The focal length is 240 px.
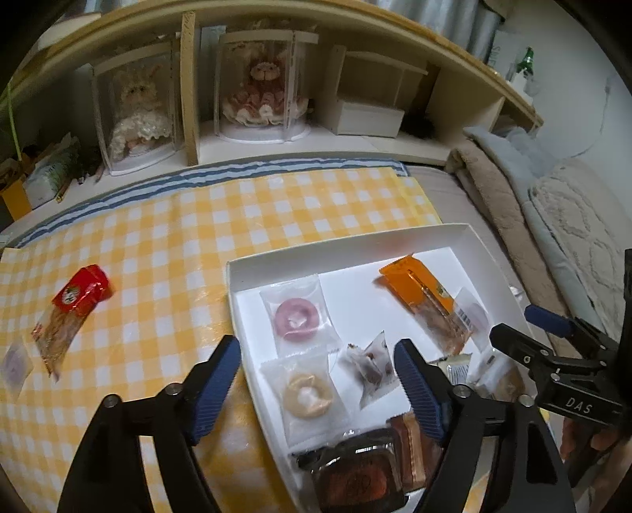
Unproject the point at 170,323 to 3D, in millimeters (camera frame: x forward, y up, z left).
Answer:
(196, -42, 131)

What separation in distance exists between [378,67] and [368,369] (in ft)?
1.798

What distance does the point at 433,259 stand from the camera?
0.300m

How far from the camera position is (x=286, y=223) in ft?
0.914

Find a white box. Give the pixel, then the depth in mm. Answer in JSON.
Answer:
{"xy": [348, 247], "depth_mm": 240}

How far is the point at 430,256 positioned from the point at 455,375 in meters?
0.162

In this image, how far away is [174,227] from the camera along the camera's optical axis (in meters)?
0.242

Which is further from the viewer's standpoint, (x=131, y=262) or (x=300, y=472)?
(x=131, y=262)

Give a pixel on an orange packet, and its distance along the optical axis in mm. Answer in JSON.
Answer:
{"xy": [429, 298], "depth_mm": 234}

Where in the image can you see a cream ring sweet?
(308,395)

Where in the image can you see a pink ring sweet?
[297, 319]

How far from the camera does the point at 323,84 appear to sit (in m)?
0.403

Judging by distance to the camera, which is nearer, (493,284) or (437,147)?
(493,284)

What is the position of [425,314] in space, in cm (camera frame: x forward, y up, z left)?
(24.1, -3.9, -11.2)

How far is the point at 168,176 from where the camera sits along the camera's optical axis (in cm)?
28.3

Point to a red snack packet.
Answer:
(75, 302)

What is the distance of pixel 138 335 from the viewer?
181mm

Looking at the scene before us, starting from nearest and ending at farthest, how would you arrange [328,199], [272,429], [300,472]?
[300,472] < [272,429] < [328,199]

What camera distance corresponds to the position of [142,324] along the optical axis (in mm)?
187

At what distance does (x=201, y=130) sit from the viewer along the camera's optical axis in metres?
0.367

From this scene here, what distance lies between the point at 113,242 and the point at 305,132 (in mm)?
367

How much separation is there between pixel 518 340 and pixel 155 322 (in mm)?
290
